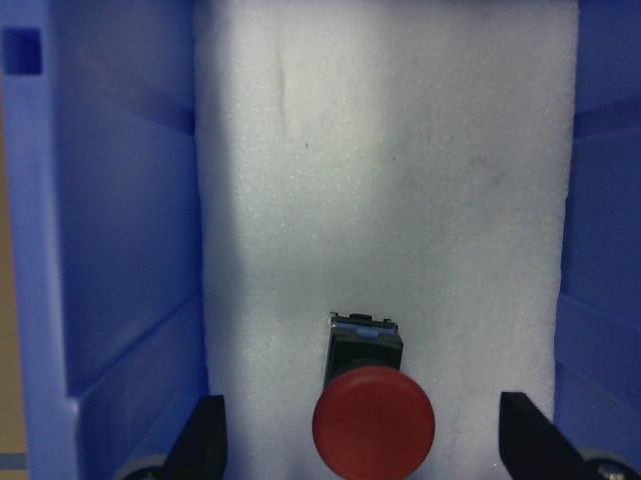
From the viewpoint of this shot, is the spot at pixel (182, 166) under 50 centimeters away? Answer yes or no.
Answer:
Yes
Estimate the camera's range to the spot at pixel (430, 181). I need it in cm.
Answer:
It's about 23.1 centimeters away.
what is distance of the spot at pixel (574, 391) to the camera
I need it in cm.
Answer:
Looks like 22.3 centimeters.
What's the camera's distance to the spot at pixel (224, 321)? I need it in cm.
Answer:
Maybe 23.7 centimeters.
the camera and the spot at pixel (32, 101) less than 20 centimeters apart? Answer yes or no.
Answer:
Yes
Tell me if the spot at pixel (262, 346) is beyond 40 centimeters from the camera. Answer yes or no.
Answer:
No
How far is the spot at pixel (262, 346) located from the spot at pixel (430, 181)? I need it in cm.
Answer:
Somewhere around 11.9 centimeters.
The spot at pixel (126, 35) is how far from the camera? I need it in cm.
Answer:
I'd say 15.9 centimeters.
